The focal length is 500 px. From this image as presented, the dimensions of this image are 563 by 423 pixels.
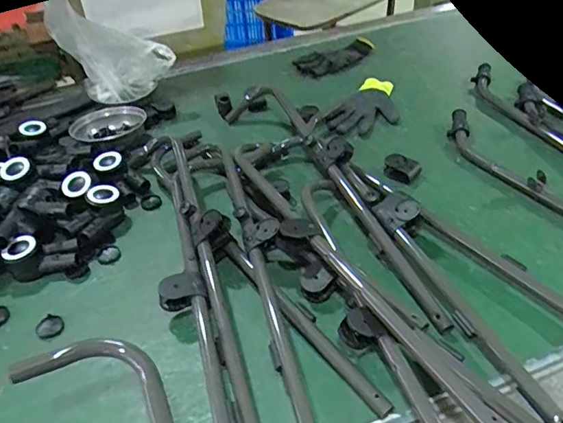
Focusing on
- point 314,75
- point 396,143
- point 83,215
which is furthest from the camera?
point 314,75

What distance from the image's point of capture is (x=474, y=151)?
36.18 inches

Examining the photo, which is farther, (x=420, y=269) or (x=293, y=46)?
(x=293, y=46)

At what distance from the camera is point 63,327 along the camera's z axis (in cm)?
66.9

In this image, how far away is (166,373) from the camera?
61.3cm

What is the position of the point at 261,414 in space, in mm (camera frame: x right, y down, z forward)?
(-23, 230, 562)

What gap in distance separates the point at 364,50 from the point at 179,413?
1.041 metres

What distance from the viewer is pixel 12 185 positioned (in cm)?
84.3

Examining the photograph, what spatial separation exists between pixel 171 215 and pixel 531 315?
0.550 meters

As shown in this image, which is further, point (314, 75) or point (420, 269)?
point (314, 75)

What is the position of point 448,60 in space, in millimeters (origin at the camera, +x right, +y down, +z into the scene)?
(413, -373, 1231)

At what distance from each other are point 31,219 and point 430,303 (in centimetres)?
62.1

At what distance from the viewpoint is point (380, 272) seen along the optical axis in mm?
735

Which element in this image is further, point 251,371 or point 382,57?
point 382,57

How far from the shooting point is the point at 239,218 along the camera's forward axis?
753 millimetres

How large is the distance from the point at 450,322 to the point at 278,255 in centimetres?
27.4

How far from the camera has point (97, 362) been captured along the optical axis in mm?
620

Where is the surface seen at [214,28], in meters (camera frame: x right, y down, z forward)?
(-0.195, -0.530, 1.440)

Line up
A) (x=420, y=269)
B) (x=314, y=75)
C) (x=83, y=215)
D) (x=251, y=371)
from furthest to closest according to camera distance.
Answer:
(x=314, y=75) > (x=83, y=215) > (x=420, y=269) > (x=251, y=371)

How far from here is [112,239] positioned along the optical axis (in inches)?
30.86

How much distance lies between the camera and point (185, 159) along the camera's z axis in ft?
2.900

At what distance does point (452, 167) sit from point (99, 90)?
76.0 centimetres

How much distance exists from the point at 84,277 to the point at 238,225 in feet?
0.791
